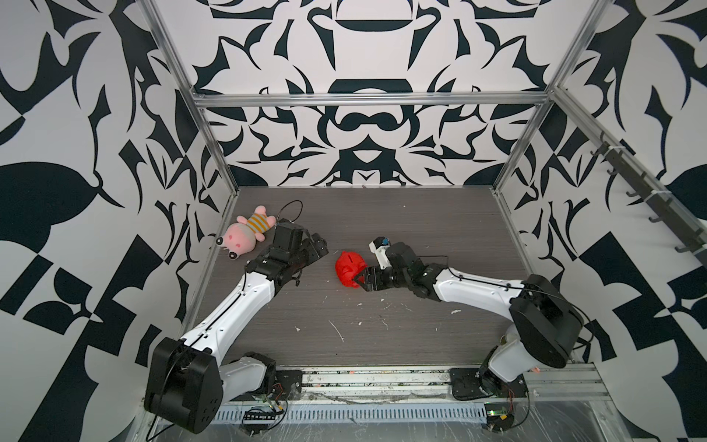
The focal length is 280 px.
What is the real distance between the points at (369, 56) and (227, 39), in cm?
42.0
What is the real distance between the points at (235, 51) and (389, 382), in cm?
105.6
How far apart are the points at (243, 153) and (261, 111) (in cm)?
21.5
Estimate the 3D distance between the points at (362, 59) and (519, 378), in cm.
102.4
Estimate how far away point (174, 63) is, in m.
0.840
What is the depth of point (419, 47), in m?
0.841
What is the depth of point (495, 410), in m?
0.723
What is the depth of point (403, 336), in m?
0.838
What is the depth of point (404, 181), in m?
1.256
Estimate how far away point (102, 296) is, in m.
0.622
